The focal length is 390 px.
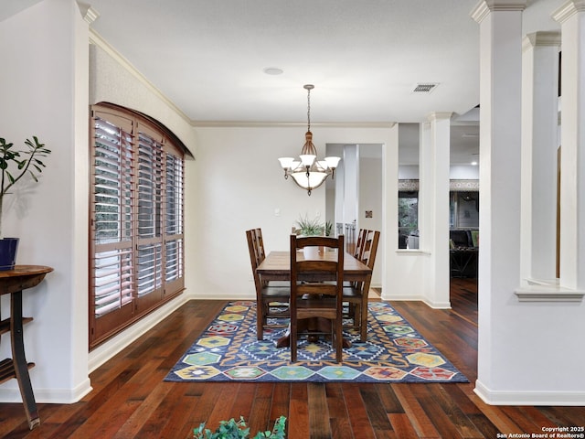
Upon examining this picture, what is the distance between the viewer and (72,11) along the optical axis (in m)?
2.43

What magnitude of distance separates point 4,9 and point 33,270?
5.34 feet

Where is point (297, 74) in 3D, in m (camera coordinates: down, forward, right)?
(-1.37, 3.67, 0.05)

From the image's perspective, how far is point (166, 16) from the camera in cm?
261

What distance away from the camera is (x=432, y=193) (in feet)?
16.8

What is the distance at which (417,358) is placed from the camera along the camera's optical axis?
10.5ft

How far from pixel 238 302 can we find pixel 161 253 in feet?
4.50

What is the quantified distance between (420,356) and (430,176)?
283cm

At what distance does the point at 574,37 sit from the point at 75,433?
3755mm

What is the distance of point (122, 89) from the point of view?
320 cm

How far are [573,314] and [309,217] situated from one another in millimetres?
3520

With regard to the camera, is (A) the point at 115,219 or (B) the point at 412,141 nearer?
(A) the point at 115,219

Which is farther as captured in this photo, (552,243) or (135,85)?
(135,85)

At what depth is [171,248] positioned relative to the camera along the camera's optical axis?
4902mm

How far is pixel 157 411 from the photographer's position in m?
2.31

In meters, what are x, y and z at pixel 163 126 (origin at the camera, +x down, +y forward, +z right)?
(-1.07, 4.47, -1.49)

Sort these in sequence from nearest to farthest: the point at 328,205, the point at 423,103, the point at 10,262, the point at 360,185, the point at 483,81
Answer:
the point at 10,262
the point at 483,81
the point at 423,103
the point at 360,185
the point at 328,205

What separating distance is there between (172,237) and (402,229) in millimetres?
5918

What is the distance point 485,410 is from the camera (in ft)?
7.64

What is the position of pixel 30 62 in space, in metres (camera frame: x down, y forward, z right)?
(-0.98, 2.44, -1.64)

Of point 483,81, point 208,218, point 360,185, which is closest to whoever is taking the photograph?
point 483,81

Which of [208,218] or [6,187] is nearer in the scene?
[6,187]

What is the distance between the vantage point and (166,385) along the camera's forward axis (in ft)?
8.77
